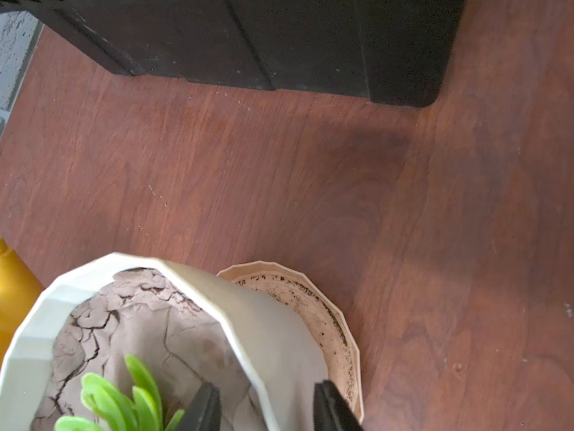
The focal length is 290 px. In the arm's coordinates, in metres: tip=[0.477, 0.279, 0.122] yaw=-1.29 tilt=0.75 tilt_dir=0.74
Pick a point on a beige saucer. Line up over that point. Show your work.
Beige saucer: pixel (335, 322)
Where the gripper would land: (331, 348)
Offset right in the image: about 0.003 m
Offset up in the image: about 0.016 m
Image right, in the arm's axes = (cos(yaw), sin(yaw)) = (cos(-1.29), sin(-1.29)) = (0.277, -0.961)
Image up, in the arm's axes = (-sin(yaw), cos(yaw)) = (0.961, 0.277)
Move = offset right * image right + offset up * image up = 0.003 * (0.277, -0.961) + 0.016 * (0.961, 0.277) = (0.016, 0.002) m
Target = tip + move = (0.477, 0.279) + (0.016, 0.002) = (0.493, 0.281) m
Length of the move = sqrt(0.016^2 + 0.002^2) = 0.016 m
Lined up to begin with (within 0.02 m)? 0.016 < 0.02, so yes
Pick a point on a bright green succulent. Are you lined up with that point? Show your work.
Bright green succulent: pixel (115, 427)
Where the gripper would land: (331, 348)
Offset right in the image: about -0.053 m
Offset up in the image: about -0.011 m
Image right, in the arm's axes = (cos(yaw), sin(yaw)) = (cos(-1.29), sin(-1.29)) = (0.277, -0.961)
Image up, in the arm's axes = (-sin(yaw), cos(yaw)) = (0.961, 0.277)
Move = offset right * image right + offset up * image up = -0.053 * (0.277, -0.961) + (-0.011) * (0.961, 0.277) = (-0.025, 0.048) m
Target = tip + move = (0.477, 0.279) + (-0.025, 0.048) = (0.452, 0.327) m
Length of the move = sqrt((-0.025)^2 + 0.048^2) = 0.054 m
Lined up (within 0.02 m)? 0.054 >= 0.02, so no
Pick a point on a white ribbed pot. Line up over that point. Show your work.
White ribbed pot: pixel (17, 361)
Where the gripper would land: (331, 348)
Offset right in the image: about -0.115 m
Offset up in the image: about 0.004 m
Image right, in the arm's axes = (cos(yaw), sin(yaw)) = (cos(-1.29), sin(-1.29)) = (0.277, -0.961)
Image up, in the arm's axes = (-sin(yaw), cos(yaw)) = (0.961, 0.277)
Move = offset right * image right + offset up * image up = -0.115 * (0.277, -0.961) + 0.004 * (0.961, 0.277) = (-0.028, 0.112) m
Target = tip + move = (0.477, 0.279) + (-0.028, 0.112) = (0.449, 0.391) m
Length of the move = sqrt((-0.028)^2 + 0.112^2) = 0.115 m
Lined up to begin with (within 0.02 m)? 0.115 >= 0.02, so no
